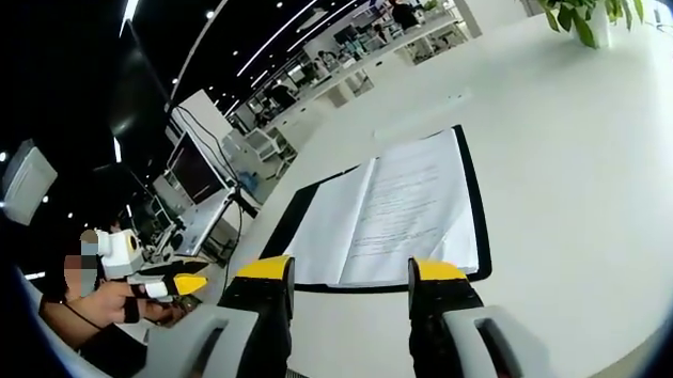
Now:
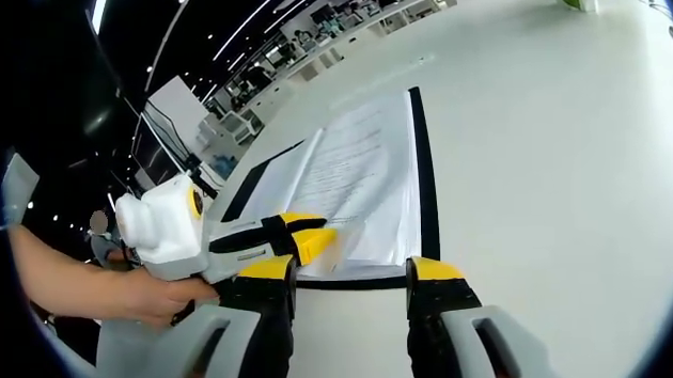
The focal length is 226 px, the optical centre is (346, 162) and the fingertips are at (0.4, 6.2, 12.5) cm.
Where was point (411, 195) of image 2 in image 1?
[469, 219]
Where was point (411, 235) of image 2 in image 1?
[473, 247]
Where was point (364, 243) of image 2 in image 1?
[446, 257]
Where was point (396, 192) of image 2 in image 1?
[460, 215]
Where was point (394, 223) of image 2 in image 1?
[466, 241]
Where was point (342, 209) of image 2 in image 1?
[412, 228]
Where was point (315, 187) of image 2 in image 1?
[380, 209]
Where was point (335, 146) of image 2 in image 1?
[394, 175]
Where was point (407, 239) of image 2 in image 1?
[470, 250]
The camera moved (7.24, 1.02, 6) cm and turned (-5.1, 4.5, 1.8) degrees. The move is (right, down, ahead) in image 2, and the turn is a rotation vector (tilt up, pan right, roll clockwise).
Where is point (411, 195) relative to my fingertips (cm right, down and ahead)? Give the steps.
Match in image 1: (469, 219)
Lens distortion: too large to triangulate
Depth by eye ≈ 19.7 cm
Right of the camera ≈ 5.9 cm
Down from the camera ≈ 3.0 cm
Offset = (right, down, depth) - fingertips = (5.9, 3.0, 19.7) - (0.4, 6.2, 12.5) = (5.5, -3.2, 7.2) cm
Between the fingers? no
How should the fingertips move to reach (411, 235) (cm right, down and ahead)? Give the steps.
Match in image 1: (473, 247)
Lens distortion: too large to triangulate
Depth by eye ≈ 16.8 cm
Right of the camera ≈ 5.2 cm
Down from the camera ≈ 5.8 cm
Offset = (right, down, depth) - fingertips = (5.2, 5.8, 16.8) - (0.4, 6.2, 12.5) = (4.8, -0.4, 4.3) cm
Between the fingers? no
